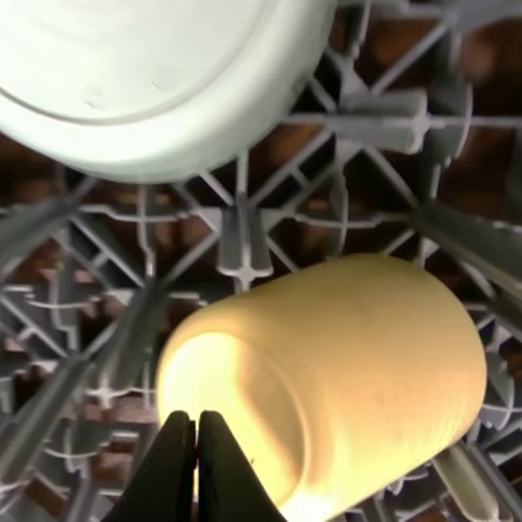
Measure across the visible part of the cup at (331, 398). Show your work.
Real size ≈ 6.1 cm
Endpoints: (263, 285), (384, 486)
Size in pixels = √((384 - 263)² + (486 - 285)²) = 235 px
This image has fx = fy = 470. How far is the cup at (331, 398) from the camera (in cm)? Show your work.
Distance = focal length × real size / size in pixels = 470 × 6.1 / 235 = 12.2 cm
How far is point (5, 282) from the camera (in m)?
0.215
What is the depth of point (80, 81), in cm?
10.9
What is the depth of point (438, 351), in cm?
13.3
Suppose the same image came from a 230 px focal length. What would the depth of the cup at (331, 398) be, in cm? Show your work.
Distance = focal length × real size / size in pixels = 230 × 6.1 / 235 = 6.0 cm
